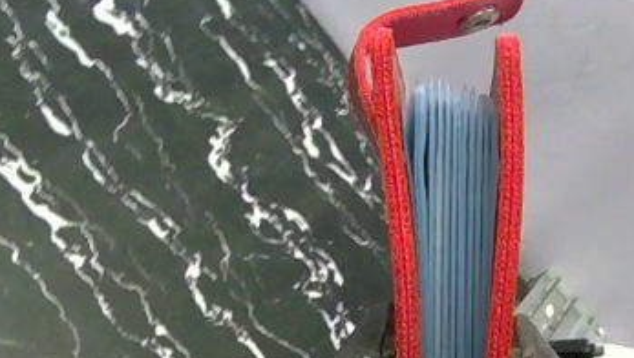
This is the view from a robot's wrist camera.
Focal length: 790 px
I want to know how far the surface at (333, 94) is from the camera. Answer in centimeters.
80.6 centimeters

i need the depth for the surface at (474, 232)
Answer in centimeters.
11.5 centimeters

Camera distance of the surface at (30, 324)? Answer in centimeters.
50.0 centimeters

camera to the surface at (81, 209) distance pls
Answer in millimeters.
566 millimeters

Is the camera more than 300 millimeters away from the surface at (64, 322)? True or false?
true

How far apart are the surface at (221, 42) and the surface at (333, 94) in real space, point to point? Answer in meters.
0.121 meters

